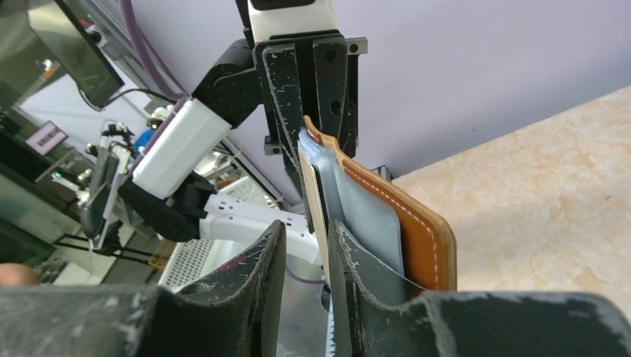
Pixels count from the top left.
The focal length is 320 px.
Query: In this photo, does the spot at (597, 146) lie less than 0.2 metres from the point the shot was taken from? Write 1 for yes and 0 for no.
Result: 0
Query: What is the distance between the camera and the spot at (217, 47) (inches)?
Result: 25.1 inches
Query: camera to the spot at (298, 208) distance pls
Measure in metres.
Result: 0.872 metres
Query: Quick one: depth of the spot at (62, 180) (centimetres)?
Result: 278.4 centimetres
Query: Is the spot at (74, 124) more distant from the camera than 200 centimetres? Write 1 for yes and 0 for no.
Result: 1
